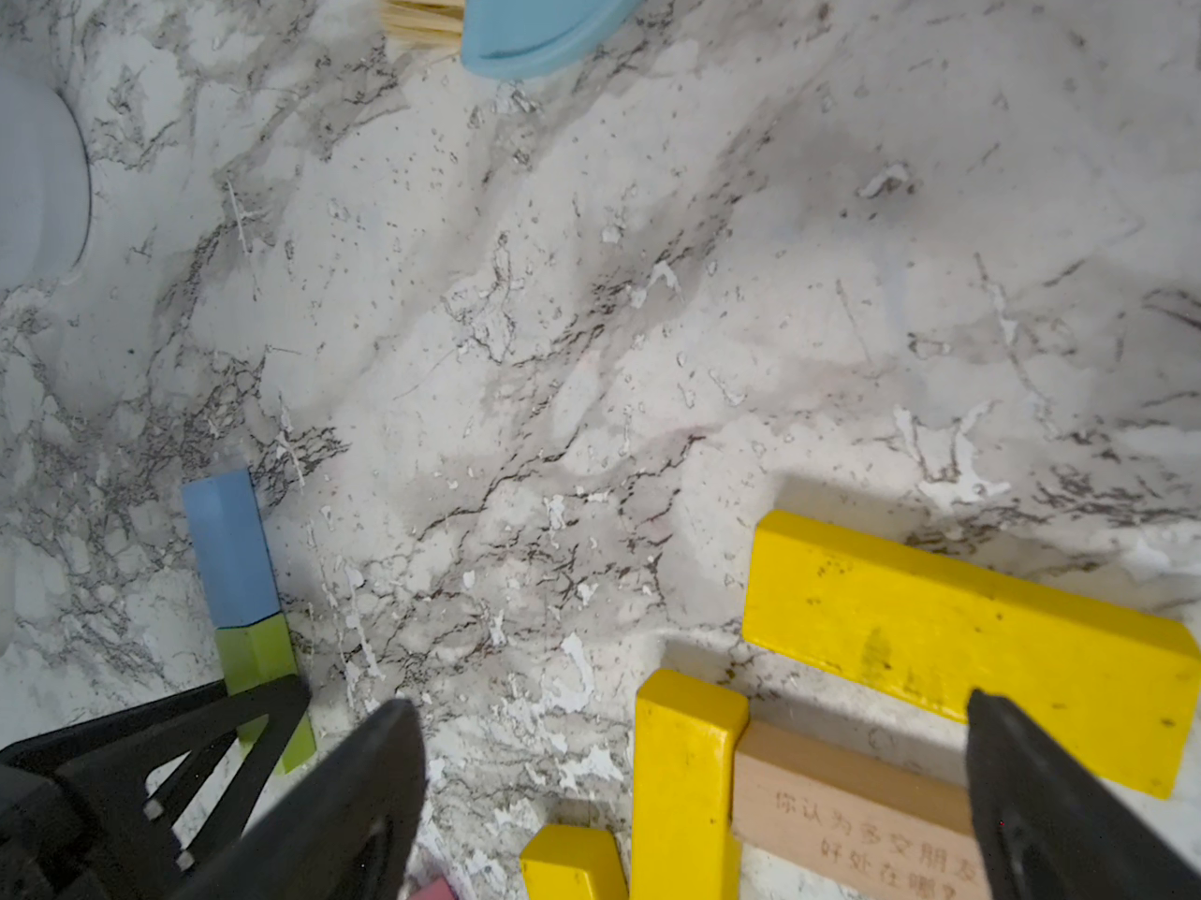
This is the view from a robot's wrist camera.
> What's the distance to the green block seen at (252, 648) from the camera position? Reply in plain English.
The camera sees the green block seen at (252, 648) at a depth of 0.264 m.
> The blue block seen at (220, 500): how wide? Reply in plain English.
The blue block seen at (220, 500) is roughly 0.030 m across.
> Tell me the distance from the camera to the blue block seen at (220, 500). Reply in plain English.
The camera is separated from the blue block seen at (220, 500) by 0.263 m.
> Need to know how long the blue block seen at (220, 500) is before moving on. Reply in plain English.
From one end to the other, the blue block seen at (220, 500) is roughly 0.060 m.
